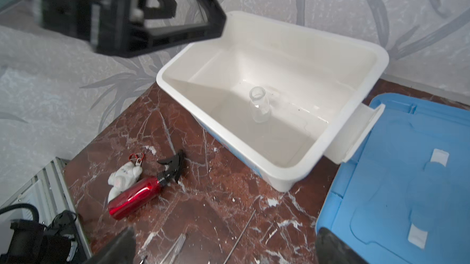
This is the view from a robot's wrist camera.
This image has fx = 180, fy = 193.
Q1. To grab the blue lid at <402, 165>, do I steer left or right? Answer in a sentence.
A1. That's right.

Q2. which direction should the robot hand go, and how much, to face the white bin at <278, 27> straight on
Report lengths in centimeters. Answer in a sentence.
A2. Correction is 11.1 centimeters right and 10.2 centimeters up.

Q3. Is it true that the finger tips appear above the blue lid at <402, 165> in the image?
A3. No.

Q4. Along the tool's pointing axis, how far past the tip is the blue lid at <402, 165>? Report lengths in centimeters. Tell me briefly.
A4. Estimated 19.4 centimeters.

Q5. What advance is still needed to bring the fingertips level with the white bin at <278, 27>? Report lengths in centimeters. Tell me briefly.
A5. Around 32.8 centimeters to go.

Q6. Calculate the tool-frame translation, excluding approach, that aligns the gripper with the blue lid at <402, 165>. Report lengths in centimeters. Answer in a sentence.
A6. You'd move 32.1 centimeters right and 10.5 centimeters down.

